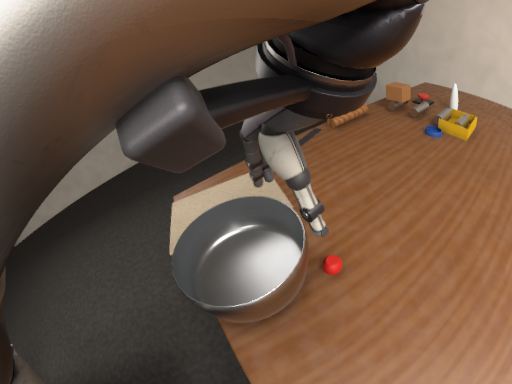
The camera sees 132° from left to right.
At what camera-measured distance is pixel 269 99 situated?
65 millimetres

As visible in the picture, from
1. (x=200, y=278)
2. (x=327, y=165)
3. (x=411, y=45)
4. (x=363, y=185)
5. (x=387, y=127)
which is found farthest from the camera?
(x=411, y=45)

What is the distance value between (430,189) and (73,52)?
95.2cm

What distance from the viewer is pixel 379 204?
700 millimetres

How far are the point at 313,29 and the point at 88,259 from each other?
323.8 cm

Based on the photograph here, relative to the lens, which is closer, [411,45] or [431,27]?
[431,27]

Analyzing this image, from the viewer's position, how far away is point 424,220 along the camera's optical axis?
58.1 centimetres

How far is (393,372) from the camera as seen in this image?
0.299 metres

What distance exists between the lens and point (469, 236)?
18.18 inches

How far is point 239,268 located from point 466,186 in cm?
93.8

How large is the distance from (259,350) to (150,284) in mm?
1685

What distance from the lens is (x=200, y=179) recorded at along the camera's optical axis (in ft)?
9.888

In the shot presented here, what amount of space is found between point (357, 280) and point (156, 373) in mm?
1505

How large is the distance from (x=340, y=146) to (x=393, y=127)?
408mm

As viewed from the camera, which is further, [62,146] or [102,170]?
[102,170]

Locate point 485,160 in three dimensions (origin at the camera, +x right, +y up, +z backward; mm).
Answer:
(1128, 155, -660)

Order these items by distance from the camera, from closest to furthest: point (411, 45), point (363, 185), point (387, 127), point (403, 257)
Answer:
point (403, 257), point (363, 185), point (387, 127), point (411, 45)

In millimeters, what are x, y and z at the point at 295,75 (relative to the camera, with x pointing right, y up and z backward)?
(17, 49, -84)

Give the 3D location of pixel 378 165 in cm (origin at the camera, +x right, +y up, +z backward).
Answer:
(54.0, 11.7, -87.0)

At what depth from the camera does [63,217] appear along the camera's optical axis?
3570mm

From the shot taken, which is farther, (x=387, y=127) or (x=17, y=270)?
(x=17, y=270)

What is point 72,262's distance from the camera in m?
2.257

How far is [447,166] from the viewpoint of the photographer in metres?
0.726
